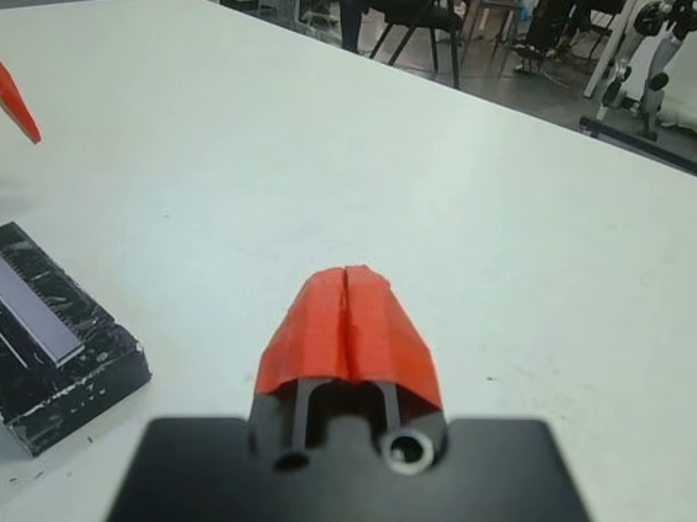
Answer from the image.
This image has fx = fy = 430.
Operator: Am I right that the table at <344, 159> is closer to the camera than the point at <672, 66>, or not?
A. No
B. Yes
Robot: B
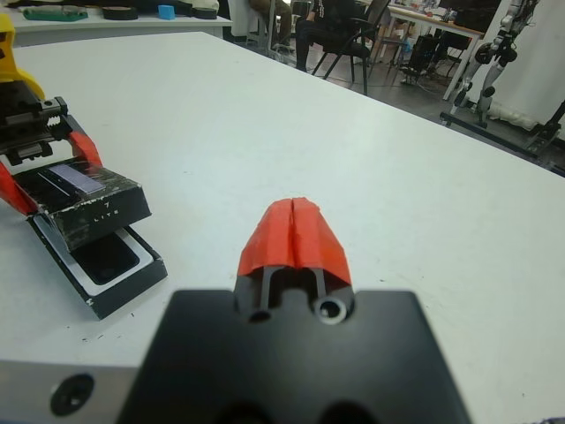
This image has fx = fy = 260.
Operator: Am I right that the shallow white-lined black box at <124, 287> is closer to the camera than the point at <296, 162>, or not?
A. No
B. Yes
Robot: B
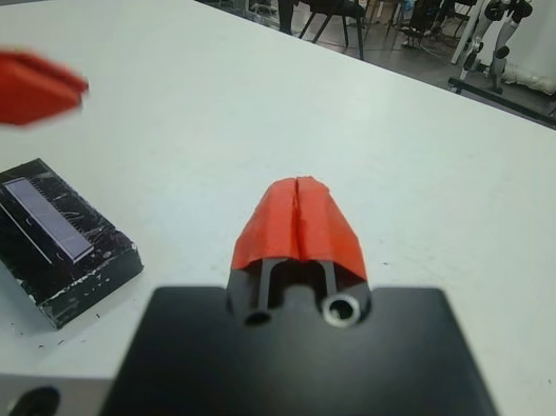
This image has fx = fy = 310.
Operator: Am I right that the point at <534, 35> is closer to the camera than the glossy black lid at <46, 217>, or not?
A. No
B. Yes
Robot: A
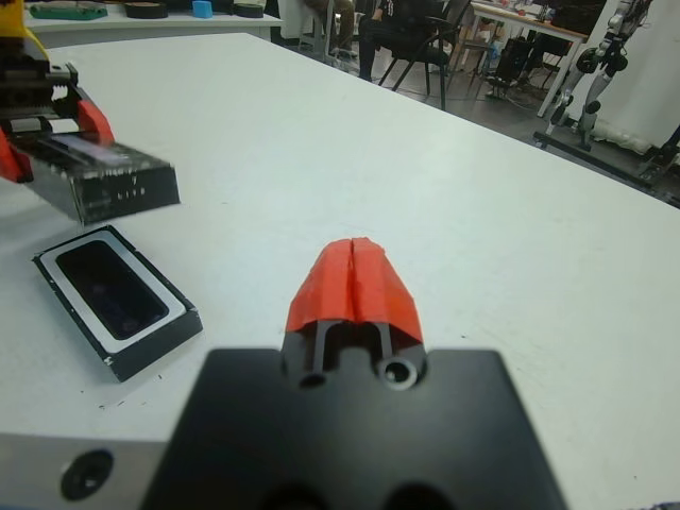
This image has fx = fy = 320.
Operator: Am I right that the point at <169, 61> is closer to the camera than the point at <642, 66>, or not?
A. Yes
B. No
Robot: A
